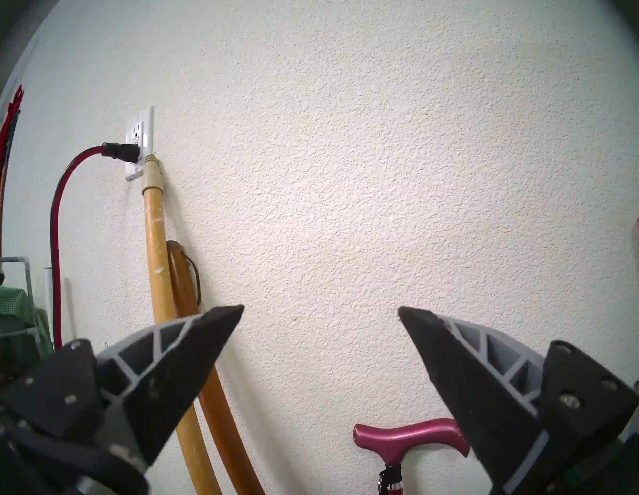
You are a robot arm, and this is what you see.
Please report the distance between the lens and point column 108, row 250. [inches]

16.2 in

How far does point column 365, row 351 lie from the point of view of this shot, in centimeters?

26.9 cm

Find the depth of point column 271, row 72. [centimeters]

30.7 cm

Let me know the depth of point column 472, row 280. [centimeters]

23.7 cm

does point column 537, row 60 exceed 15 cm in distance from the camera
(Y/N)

Y

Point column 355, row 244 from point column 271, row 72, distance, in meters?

0.246 m

